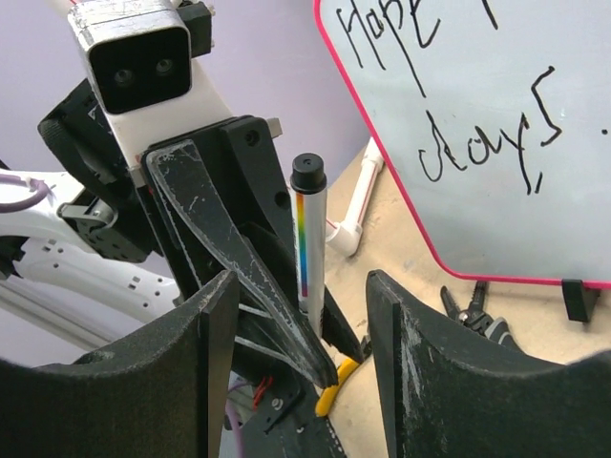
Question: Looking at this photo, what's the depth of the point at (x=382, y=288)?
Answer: 117 millimeters

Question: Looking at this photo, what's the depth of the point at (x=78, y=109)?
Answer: 231 millimeters

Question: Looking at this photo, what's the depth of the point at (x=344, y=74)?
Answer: 352 millimeters

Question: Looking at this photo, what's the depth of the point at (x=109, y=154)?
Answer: 244 millimeters

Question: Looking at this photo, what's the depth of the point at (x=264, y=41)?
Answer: 708 millimeters

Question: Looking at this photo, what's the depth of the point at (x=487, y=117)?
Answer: 277 millimeters

